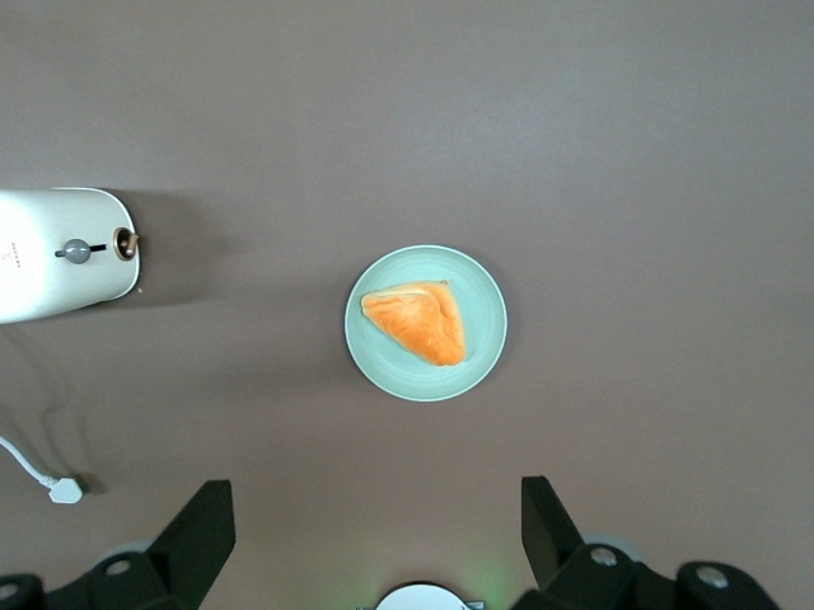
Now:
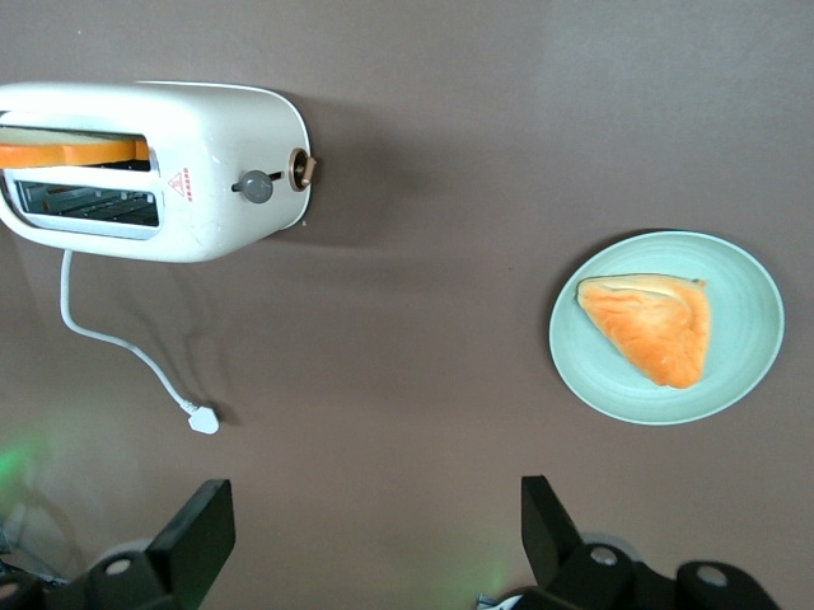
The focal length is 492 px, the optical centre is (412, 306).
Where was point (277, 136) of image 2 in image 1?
[100, 218]
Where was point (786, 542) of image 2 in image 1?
[573, 477]
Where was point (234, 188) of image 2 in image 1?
[57, 254]
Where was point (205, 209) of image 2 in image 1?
[33, 272]
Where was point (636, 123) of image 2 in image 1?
[371, 178]
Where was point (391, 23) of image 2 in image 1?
[185, 131]
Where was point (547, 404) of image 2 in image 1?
[366, 404]
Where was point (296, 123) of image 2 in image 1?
[119, 210]
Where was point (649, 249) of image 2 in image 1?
[403, 264]
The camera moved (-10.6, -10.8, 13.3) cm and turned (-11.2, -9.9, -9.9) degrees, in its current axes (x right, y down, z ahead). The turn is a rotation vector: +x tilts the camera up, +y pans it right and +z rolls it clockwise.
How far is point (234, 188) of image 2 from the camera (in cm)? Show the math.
Match in image 1: (57, 254)
Lens distortion: small
Without the rotation = (57, 254) rotated by (11.2, 9.9, 9.9) degrees = (180, 113)
Shift in y = 113 - 188 = -75 px
Pixels from centre = 113 - 306 = -193 px
Depth = (focal length × move down - pixels from centre × move ahead) / shift = (492 × (-10.8) - (-193) × 13.3) / (-75) = (-5313.6 - (-2566.9)) / (-75) = -2746.7 / (-75) = 36.6 cm
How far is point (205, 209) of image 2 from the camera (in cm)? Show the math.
Match in image 1: (33, 272)
Lens distortion: small
Without the rotation = (33, 272) rotated by (11.2, 9.9, 9.9) degrees = (159, 128)
Shift in y = 128 - 209 = -81 px
Pixels from centre = 128 - 306 = -178 px
Depth = (focal length × move down - pixels from centre × move ahead) / shift = (492 × (-10.8) - (-178) × 13.3) / (-81) = (-5313.6 - (-2367.4)) / (-81) = -2946.2 / (-81) = 36.4 cm
